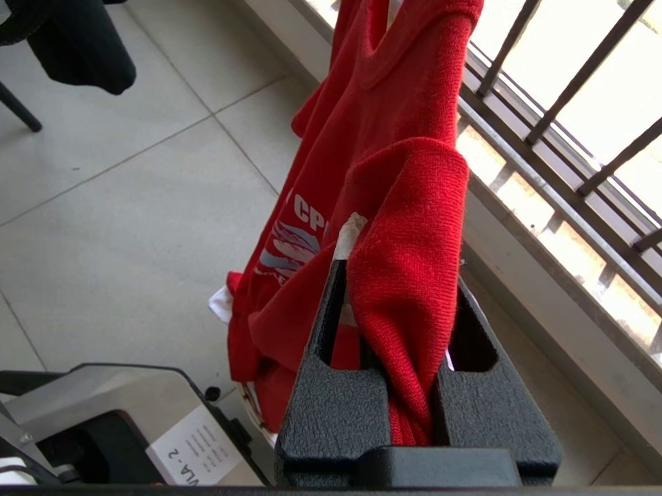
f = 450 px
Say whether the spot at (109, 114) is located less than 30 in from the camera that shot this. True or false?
False

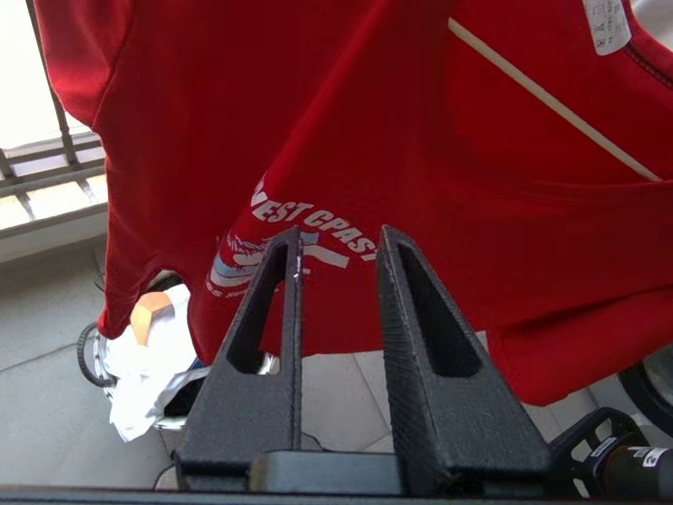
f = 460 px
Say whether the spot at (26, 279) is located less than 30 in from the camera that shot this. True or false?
False

